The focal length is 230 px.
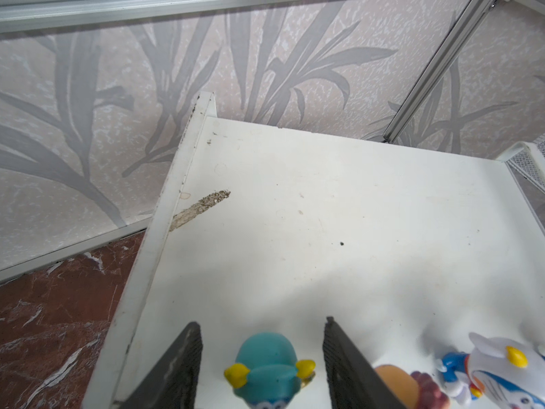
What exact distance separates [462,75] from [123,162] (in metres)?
0.77

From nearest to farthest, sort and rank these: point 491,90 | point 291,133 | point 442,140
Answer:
point 291,133
point 491,90
point 442,140

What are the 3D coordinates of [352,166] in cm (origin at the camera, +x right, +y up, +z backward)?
(6.9, 3.1, -20.4)

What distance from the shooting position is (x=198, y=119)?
0.573ft

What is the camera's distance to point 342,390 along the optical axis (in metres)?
0.08

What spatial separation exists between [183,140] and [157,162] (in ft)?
1.02

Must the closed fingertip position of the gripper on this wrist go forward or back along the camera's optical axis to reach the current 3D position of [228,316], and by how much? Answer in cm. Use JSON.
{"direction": "forward", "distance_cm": 4.0}

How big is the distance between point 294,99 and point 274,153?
0.33 m

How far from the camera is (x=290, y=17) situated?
34.6 cm

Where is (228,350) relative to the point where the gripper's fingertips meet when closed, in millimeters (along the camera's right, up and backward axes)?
(-20, -25, -32)

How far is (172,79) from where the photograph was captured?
329 mm

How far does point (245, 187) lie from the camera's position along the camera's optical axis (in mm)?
180

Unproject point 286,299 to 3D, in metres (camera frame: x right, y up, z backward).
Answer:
(0.008, -0.055, -0.143)

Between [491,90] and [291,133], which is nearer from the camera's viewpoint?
[291,133]

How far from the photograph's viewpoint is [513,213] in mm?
200

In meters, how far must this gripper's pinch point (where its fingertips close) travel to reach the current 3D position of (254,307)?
0.04

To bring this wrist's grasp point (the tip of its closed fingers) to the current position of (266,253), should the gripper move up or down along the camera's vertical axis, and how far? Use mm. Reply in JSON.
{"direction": "up", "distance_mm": 19}

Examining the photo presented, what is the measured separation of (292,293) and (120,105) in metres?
0.35

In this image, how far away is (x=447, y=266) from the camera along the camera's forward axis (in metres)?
0.17

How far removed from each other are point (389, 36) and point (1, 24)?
0.57 metres

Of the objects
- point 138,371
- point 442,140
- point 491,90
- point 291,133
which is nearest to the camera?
point 138,371

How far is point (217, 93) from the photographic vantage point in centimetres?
38.4

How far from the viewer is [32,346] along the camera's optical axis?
0.38 meters

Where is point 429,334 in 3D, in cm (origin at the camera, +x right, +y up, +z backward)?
(9.5, -7.4, -14.3)

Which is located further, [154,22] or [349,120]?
[349,120]

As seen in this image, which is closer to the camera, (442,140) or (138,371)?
(138,371)

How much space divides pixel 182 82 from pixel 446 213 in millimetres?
362
